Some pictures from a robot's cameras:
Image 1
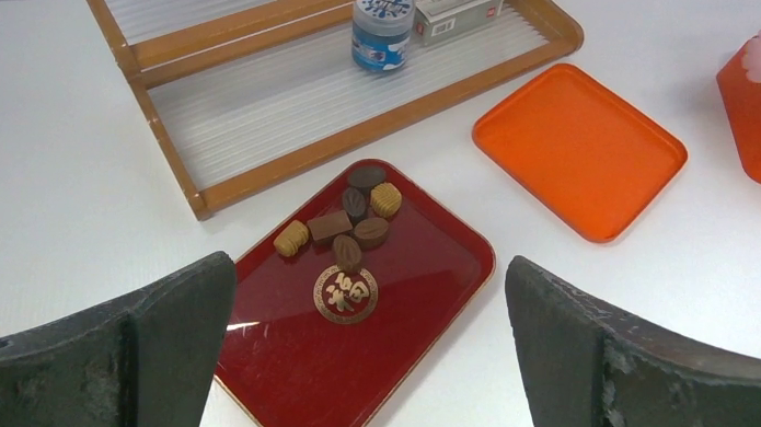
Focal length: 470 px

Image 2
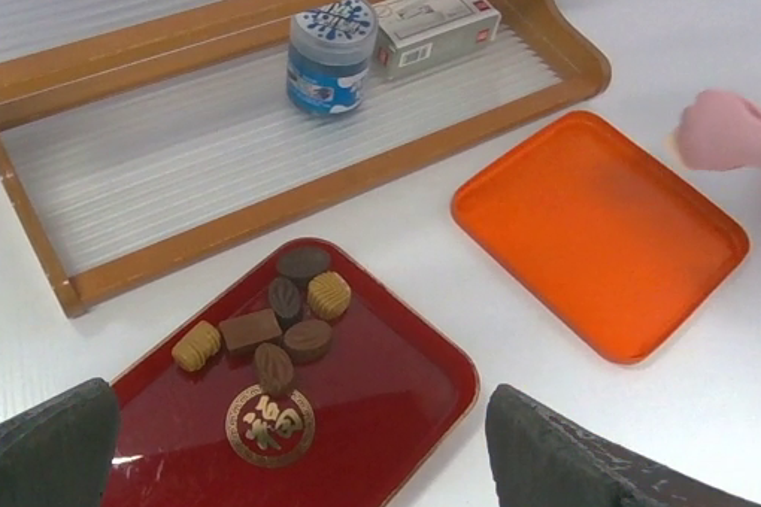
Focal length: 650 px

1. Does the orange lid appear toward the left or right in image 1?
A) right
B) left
A) right
